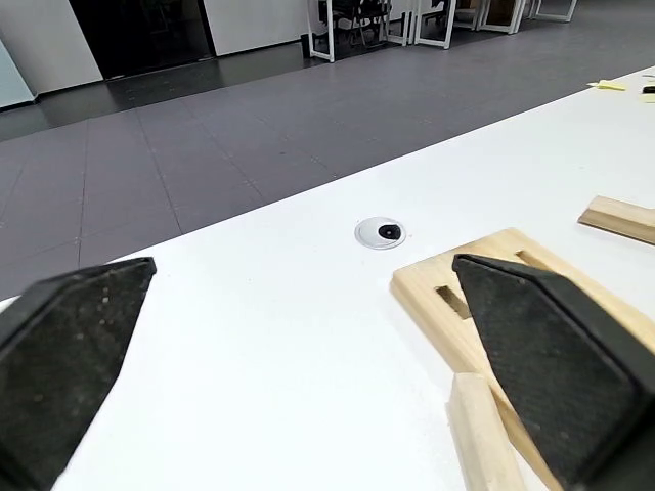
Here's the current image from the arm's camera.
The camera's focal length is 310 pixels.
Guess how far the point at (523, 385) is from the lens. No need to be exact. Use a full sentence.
Measured from the camera, the point at (523, 385) is 0.07 m away.

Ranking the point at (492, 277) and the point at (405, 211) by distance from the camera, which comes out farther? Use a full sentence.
Of the two, the point at (492, 277) and the point at (405, 211), the farther is the point at (405, 211).

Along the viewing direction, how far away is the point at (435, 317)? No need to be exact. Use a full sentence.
The estimated depth of the point at (435, 317) from the camera is 0.26 m.

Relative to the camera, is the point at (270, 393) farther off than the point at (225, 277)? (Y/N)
N.

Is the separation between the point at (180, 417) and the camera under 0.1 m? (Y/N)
N.

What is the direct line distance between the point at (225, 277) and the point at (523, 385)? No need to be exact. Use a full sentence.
The 3D distance between the point at (225, 277) and the point at (523, 385) comes to 0.33 m.

